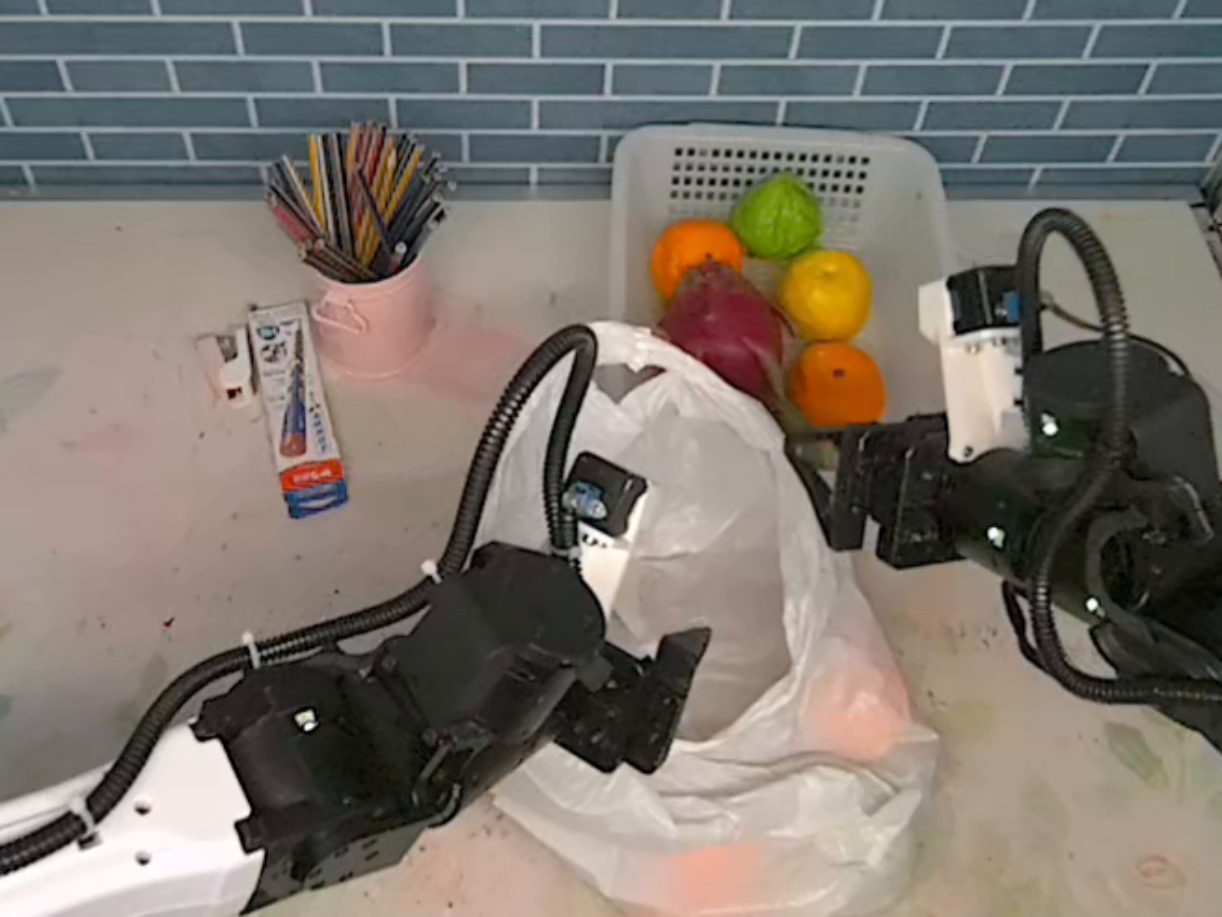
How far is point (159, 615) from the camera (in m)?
0.970
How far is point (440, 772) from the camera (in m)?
0.576
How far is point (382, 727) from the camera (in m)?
0.570
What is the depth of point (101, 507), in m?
1.041
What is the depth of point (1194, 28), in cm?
113.6
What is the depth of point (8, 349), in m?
1.118
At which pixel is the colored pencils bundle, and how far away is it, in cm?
(356, 202), 105.5 cm
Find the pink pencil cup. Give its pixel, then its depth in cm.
(377, 327), 105.0 cm
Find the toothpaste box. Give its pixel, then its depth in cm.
(295, 394), 107.9 cm
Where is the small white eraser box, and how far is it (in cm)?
(228, 371), 108.0 cm
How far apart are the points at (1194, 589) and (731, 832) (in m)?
0.303
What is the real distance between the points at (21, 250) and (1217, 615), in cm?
100.7
